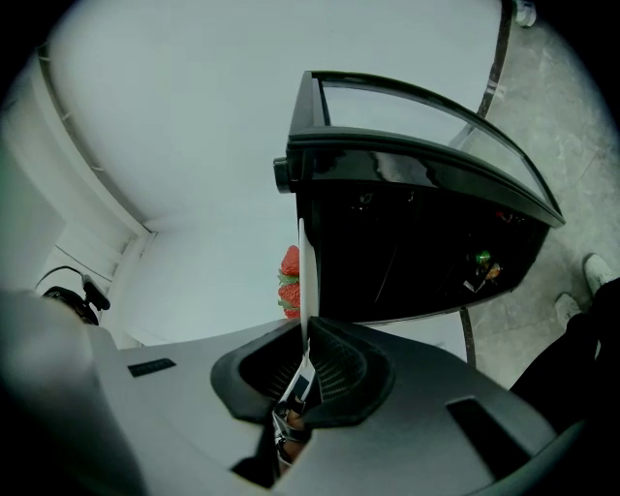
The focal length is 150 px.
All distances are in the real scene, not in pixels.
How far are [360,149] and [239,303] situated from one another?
35.27 inches

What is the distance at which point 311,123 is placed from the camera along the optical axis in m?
0.105

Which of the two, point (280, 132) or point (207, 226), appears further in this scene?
point (207, 226)

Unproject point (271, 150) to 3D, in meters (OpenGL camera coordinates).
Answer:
(-0.185, 0.483, -0.647)

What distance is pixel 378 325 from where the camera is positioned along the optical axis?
345 millimetres

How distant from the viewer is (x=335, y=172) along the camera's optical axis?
12.4 centimetres

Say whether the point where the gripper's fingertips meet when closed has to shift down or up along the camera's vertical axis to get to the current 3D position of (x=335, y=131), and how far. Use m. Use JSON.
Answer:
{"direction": "up", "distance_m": 0.145}

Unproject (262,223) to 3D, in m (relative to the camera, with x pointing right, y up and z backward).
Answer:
(-0.343, 0.173, -1.041)

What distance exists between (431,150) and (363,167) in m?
0.069

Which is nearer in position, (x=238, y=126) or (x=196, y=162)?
(x=238, y=126)

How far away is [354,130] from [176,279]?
1.312 m

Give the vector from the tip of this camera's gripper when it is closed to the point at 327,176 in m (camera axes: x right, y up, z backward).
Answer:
(0.026, 0.121, -0.026)

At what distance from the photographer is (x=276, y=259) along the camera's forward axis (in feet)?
2.960

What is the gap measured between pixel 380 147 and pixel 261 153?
0.745m

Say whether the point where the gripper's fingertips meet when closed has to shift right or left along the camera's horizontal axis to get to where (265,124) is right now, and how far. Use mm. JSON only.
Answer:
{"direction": "left", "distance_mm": 187}

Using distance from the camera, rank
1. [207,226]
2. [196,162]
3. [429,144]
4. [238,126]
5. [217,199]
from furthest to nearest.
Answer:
[207,226]
[217,199]
[196,162]
[238,126]
[429,144]

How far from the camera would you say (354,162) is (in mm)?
113

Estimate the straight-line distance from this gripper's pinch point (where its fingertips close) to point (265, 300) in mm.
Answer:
751

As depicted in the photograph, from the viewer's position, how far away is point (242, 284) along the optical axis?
0.826 metres

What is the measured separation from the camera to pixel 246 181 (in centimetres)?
78.9

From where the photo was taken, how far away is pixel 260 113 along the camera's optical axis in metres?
0.491

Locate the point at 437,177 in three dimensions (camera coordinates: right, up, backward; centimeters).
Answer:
(13.6, 7.3, -11.6)

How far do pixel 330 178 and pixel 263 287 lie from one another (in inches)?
31.35

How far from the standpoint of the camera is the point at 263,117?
508mm

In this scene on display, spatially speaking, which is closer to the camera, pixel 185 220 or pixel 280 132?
pixel 280 132

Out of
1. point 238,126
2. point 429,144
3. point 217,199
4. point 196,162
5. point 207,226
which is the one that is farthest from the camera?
point 207,226

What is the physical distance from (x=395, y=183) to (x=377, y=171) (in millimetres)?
37
